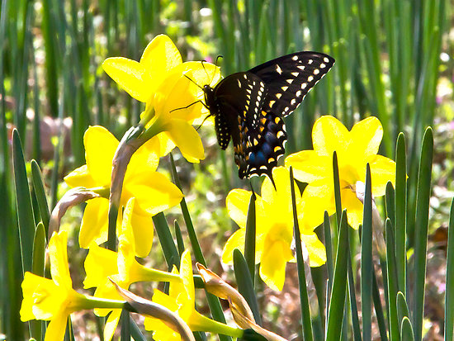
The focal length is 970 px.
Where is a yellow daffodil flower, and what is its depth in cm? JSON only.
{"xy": [118, 271], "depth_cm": 43.5}
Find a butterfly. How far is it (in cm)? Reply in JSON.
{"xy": [262, 107], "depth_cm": 64.5}
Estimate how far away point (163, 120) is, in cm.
49.0
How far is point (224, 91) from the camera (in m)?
0.617
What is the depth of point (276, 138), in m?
0.631
